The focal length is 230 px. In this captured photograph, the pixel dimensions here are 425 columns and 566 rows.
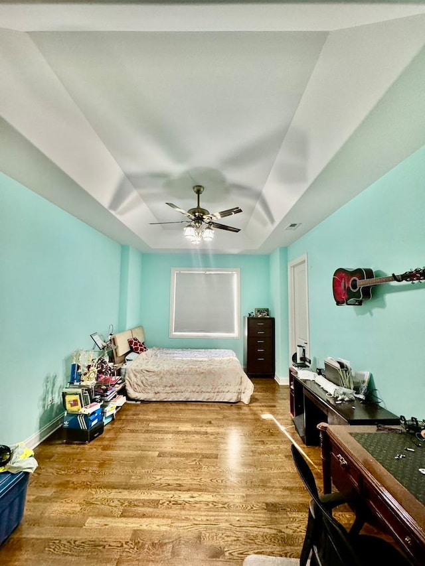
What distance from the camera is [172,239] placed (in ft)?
16.0

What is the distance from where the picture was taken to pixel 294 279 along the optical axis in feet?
14.3

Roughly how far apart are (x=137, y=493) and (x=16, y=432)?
135 cm

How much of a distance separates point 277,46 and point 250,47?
0.15 metres

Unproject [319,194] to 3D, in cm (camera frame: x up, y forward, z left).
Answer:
(91, 240, -110)

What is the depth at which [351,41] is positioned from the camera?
3.97 feet

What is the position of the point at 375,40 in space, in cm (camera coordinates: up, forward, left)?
(120, 115, -81)

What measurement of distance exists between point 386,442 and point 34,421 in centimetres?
312

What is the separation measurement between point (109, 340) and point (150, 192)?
2.45 meters

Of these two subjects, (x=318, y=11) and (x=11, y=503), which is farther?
(x=11, y=503)

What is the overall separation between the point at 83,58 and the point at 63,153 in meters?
0.77

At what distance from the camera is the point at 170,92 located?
5.42 feet

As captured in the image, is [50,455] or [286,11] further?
[50,455]

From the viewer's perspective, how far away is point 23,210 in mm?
2295

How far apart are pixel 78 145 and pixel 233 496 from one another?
3145 millimetres

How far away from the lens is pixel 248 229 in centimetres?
457

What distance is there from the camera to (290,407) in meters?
3.03

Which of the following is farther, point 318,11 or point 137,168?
point 137,168

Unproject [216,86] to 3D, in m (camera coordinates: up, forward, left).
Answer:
(1.36, 1.60, -0.03)

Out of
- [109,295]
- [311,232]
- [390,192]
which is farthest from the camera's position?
[109,295]

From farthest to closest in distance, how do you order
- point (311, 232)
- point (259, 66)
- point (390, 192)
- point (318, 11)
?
point (311, 232) → point (390, 192) → point (259, 66) → point (318, 11)

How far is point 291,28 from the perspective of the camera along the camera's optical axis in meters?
1.07

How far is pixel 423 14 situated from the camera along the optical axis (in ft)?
3.28
